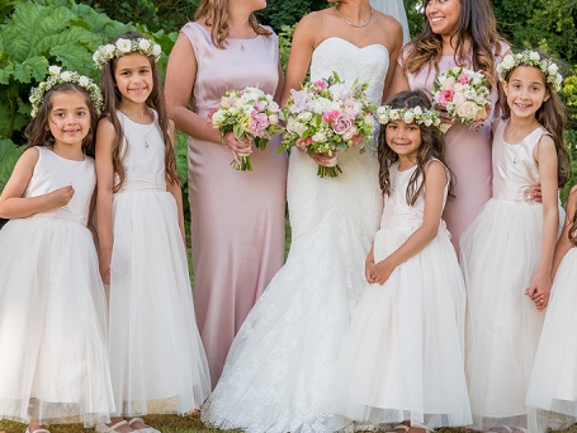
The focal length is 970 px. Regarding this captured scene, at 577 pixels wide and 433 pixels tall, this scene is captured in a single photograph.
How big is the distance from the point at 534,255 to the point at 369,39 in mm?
1702

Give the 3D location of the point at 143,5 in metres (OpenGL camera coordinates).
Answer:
(-3.50, 5.09, -23.65)

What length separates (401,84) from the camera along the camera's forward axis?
19.7 feet

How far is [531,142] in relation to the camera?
5.44m

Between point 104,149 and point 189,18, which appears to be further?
point 189,18

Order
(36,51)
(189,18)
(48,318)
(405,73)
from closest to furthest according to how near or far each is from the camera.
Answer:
(48,318) → (405,73) → (36,51) → (189,18)

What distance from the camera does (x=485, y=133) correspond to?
574 centimetres

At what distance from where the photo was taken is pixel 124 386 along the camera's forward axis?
208 inches

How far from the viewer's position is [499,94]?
19.0ft

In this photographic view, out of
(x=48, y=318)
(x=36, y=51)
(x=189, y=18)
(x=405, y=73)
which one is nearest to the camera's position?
(x=48, y=318)

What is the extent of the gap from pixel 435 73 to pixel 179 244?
185 cm

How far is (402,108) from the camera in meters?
5.44

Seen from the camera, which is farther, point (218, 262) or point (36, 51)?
point (36, 51)

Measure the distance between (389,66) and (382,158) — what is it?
79cm

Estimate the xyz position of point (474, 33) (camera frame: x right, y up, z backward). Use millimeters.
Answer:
(1127, 1104, -5836)

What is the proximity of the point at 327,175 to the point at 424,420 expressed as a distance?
153 centimetres

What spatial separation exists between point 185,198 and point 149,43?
7.86m

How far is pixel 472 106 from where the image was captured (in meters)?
5.35

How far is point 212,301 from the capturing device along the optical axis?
6.07m

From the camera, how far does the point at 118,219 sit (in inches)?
214

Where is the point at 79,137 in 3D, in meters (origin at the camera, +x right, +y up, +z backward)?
(-1.14, 0.43, -5.33)

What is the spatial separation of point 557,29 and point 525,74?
22.8 m

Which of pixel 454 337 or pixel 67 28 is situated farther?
pixel 67 28
